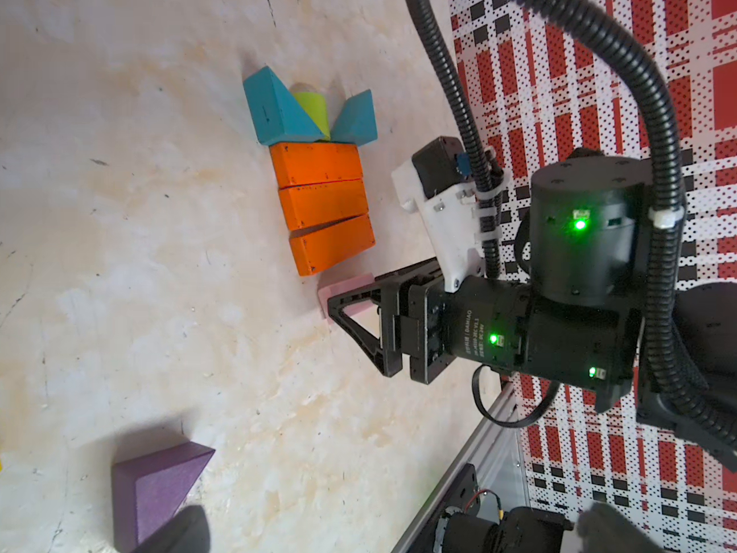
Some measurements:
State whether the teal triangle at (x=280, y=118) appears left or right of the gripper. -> Looks like left.
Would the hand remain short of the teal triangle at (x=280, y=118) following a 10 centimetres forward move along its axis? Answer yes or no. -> Yes
